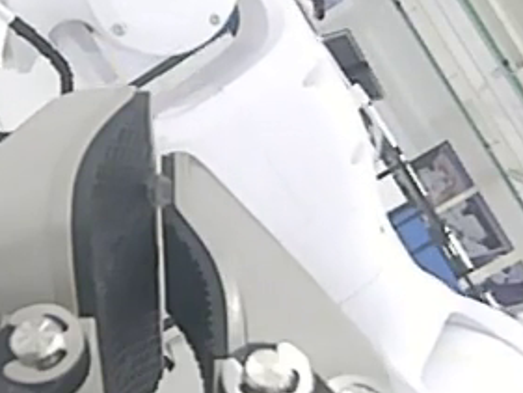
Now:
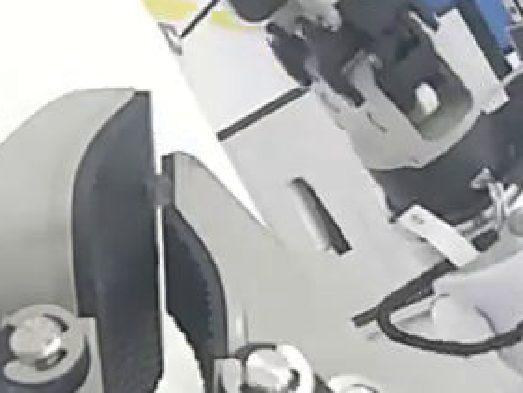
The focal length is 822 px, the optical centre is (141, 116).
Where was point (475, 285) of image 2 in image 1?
hidden
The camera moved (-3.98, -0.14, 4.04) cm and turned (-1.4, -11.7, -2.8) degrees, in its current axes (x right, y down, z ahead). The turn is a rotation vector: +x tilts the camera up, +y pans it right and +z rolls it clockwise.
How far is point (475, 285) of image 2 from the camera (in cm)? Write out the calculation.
Match in image 1: hidden, so can't triangulate
Estimated depth ≈ 35.5 cm
